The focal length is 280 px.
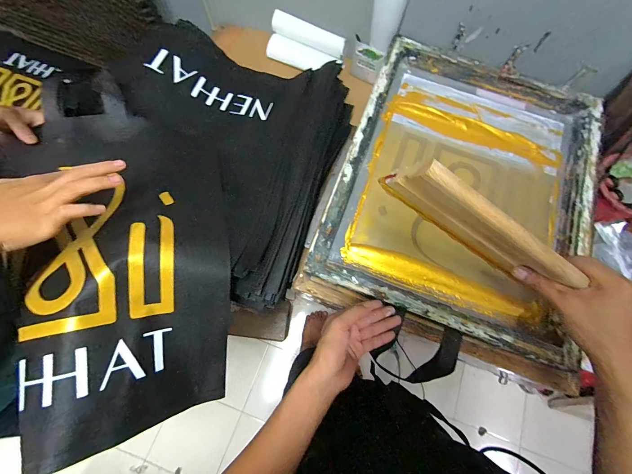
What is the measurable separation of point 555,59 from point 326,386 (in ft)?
2.71

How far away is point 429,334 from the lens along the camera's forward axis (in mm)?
471

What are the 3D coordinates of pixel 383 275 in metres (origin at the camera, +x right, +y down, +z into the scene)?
(0.121, 0.070, 0.495)

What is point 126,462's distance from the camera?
1.17 metres

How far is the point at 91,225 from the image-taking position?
1.320 feet

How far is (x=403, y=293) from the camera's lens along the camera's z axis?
1.469 ft

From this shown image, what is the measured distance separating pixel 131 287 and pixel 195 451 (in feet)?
4.00

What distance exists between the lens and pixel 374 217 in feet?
1.72

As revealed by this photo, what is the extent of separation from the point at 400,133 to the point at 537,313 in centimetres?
41.4

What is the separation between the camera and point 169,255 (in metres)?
0.41

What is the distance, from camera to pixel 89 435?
1.082ft

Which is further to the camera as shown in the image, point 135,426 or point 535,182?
point 535,182

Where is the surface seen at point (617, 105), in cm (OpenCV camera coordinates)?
(74.6, -32.7, 68.5)

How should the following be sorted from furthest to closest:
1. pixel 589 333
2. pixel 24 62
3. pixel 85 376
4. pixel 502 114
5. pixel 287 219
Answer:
1. pixel 24 62
2. pixel 502 114
3. pixel 287 219
4. pixel 85 376
5. pixel 589 333

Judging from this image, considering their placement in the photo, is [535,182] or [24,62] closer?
[535,182]

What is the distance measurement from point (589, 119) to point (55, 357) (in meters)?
0.98

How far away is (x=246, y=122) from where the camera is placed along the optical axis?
2.088 feet

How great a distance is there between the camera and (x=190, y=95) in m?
0.62

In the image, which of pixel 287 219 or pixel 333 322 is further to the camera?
pixel 287 219

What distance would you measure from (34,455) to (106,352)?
0.12 meters

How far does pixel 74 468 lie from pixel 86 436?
133.1 centimetres

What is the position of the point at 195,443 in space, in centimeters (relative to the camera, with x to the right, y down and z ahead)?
(-53.0, 91.0, 121.8)

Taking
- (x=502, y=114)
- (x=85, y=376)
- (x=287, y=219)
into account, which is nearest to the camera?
(x=85, y=376)
